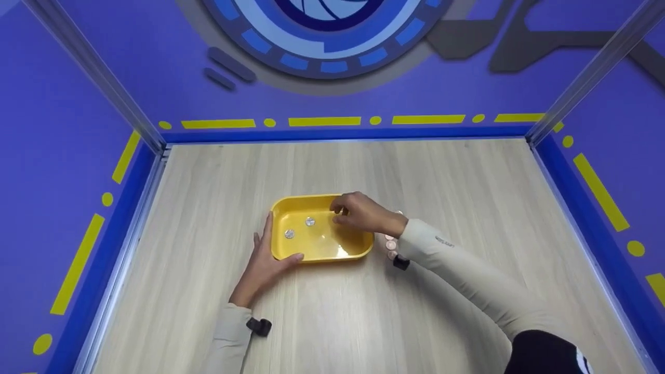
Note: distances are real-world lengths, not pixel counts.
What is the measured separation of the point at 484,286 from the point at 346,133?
57.0 cm

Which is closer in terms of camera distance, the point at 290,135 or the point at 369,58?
the point at 369,58

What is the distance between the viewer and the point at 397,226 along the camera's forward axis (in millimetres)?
535

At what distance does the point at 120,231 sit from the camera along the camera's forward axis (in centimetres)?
74.4

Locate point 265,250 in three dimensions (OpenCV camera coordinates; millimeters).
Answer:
(-137, 148, 595)

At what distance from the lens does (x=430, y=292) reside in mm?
629

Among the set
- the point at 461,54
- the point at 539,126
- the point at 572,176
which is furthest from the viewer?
the point at 539,126

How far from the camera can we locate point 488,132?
896mm

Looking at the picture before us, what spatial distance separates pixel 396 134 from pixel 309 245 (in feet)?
1.480

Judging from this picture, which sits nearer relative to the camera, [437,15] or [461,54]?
[437,15]

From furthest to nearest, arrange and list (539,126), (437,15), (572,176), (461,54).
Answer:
(539,126)
(572,176)
(461,54)
(437,15)

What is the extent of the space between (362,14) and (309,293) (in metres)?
0.622

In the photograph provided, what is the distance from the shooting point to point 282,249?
0.671m

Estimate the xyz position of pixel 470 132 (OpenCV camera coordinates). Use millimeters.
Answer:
(456, -159, 882)

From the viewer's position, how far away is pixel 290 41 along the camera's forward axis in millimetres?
624

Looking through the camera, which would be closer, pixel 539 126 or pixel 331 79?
pixel 331 79

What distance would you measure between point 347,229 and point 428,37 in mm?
490

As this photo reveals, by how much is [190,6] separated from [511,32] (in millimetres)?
692

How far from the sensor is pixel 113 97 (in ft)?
2.314

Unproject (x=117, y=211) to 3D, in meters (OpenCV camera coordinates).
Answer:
(-0.560, 0.078, 0.730)

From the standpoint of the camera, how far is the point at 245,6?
0.561m

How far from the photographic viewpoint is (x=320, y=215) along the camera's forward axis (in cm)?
72.3

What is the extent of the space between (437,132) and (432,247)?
49.1 centimetres
